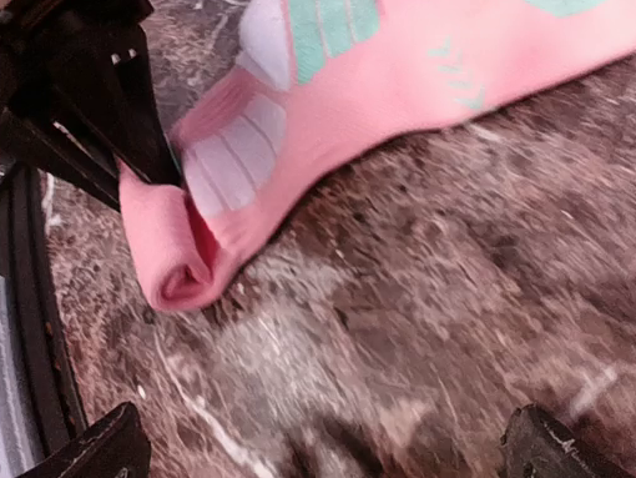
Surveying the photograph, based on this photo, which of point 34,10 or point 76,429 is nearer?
point 34,10

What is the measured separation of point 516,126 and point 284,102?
0.090 m

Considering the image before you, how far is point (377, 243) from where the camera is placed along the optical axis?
0.140 meters

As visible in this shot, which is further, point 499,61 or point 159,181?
point 159,181

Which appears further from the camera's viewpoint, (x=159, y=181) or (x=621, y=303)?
(x=159, y=181)

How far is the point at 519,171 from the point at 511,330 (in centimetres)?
5.1

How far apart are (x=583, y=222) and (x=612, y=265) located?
0.016 meters

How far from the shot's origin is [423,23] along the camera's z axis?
145 millimetres

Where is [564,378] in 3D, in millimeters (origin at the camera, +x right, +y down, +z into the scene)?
(66, 39, 98)

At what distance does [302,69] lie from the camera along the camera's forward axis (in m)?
0.164

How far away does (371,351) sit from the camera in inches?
5.02

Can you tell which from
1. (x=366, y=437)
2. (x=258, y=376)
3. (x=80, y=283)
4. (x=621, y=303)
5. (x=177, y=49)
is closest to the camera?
(x=621, y=303)

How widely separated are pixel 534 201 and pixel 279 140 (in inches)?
3.77

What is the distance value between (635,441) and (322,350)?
0.099 metres

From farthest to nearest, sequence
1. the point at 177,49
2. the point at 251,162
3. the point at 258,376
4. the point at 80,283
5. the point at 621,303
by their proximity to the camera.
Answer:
1. the point at 177,49
2. the point at 80,283
3. the point at 251,162
4. the point at 258,376
5. the point at 621,303

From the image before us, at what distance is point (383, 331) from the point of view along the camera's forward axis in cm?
12.8

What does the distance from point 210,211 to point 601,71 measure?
15.6 cm

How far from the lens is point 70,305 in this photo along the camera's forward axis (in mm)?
211

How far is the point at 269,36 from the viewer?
0.169 m

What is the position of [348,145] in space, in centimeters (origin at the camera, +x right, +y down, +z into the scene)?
(1.1, -3.4, 15.2)

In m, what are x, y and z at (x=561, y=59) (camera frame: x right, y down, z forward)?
(0.083, -0.061, 0.121)

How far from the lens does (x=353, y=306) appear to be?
136mm

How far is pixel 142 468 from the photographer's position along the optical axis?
93mm
